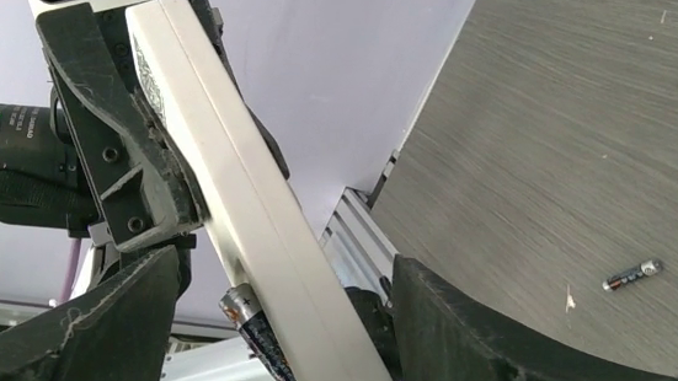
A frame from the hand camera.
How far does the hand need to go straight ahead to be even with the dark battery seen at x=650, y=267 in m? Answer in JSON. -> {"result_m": 0.131}
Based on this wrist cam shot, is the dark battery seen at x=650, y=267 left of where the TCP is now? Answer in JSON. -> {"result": false}
